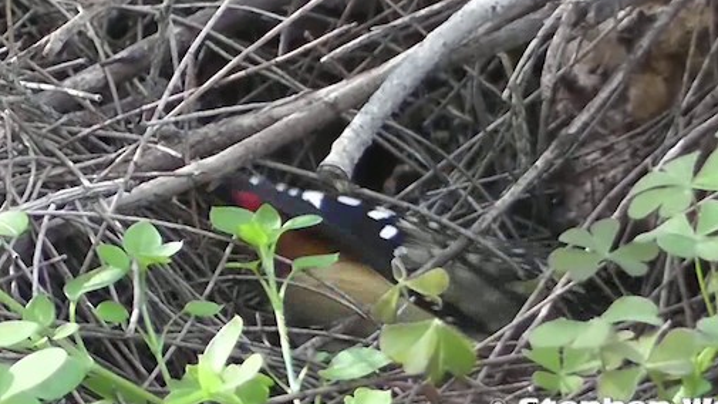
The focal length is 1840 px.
Of the bird seen at <377, 258> and the spot at pixel <604, 354>, which is a longer way from the camera? Return JSON.

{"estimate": "bird seen at <377, 258>"}

Taking 0.7 meters as the threshold, is the dry stick seen at <575, 137> beyond it from the camera? Return JSON.

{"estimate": false}

In terms of distance from the camera, does the spot at pixel <159, 299> exceed the spot at pixel <458, 113>? Return JSON.

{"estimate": false}

Let me know the depth of the spot at pixel <563, 191>. (in m) Return JSON.

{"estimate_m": 0.552}

